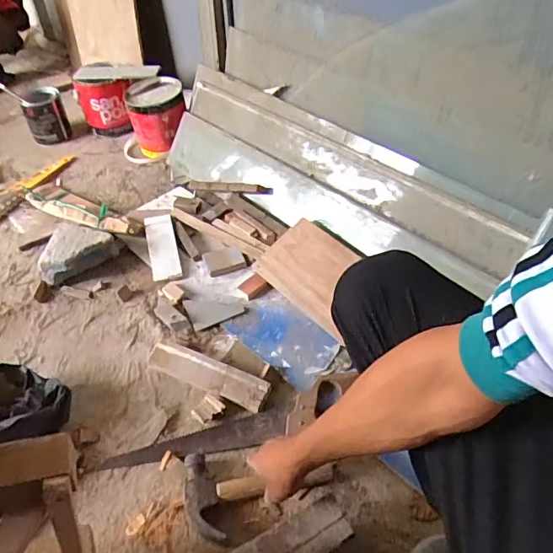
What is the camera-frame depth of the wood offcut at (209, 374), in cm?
81.4
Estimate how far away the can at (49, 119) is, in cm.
138.2
